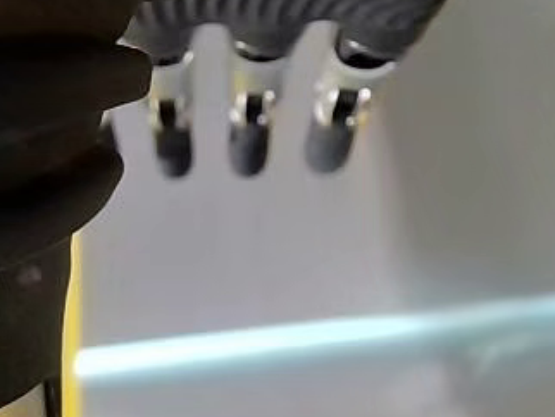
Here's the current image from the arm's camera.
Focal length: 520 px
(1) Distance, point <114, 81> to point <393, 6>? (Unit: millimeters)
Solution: 65 mm.
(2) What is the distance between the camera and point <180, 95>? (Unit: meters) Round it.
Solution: 0.16 m.
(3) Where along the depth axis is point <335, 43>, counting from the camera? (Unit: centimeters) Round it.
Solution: 14 cm.
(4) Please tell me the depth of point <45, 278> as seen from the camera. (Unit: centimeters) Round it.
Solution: 7 cm.
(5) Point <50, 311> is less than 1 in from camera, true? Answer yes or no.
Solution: No.
